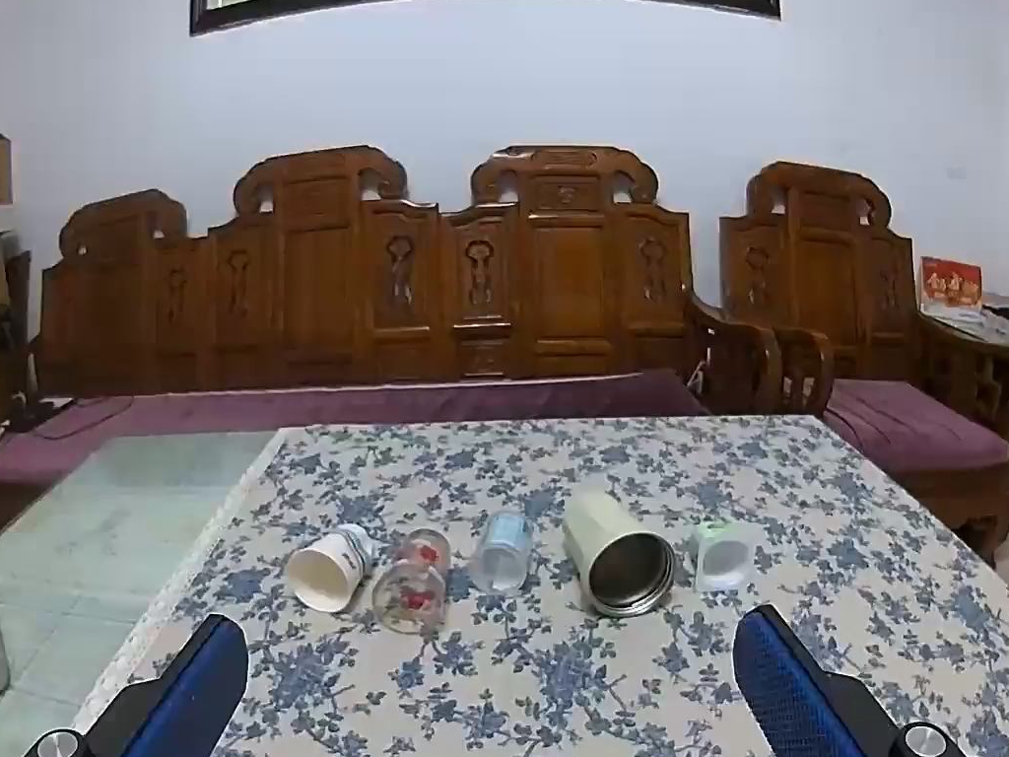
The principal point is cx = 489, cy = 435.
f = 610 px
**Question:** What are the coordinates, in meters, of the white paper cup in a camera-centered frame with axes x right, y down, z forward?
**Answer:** (-0.157, 0.112, 0.564)

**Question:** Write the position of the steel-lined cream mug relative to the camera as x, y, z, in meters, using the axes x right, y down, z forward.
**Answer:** (0.117, 0.102, 0.561)

